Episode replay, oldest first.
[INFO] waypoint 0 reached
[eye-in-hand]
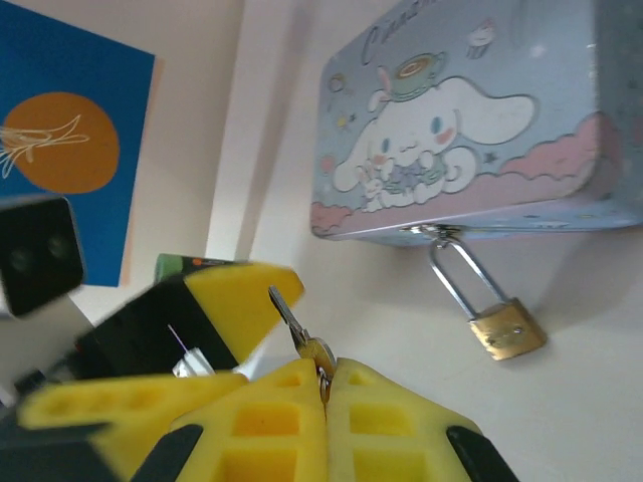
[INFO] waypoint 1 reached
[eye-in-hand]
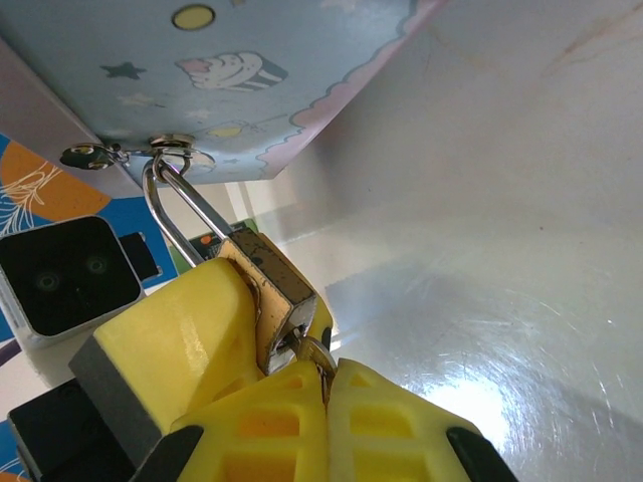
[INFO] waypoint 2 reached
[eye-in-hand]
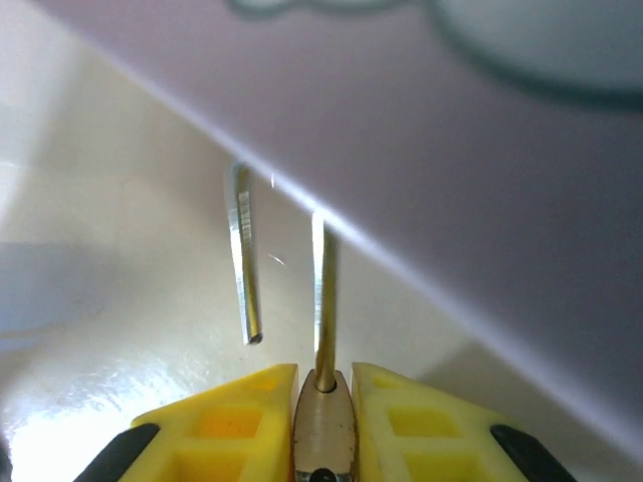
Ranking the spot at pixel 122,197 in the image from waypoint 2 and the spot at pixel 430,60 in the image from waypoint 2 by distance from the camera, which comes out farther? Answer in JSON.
{"estimate": "spot at pixel 122,197 in the image from waypoint 2"}
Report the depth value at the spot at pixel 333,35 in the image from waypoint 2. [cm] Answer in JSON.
{"estimate_cm": 11.0}
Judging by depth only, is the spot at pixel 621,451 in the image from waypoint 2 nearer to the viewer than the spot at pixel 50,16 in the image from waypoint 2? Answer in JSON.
{"estimate": true}
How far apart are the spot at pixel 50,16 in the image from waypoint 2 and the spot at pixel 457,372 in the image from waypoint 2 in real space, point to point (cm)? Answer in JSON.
{"estimate_cm": 25.2}
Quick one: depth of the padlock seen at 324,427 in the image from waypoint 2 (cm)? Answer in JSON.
{"estimate_cm": 7.7}
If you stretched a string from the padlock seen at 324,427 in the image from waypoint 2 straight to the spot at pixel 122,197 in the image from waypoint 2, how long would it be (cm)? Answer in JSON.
{"estimate_cm": 13.1}
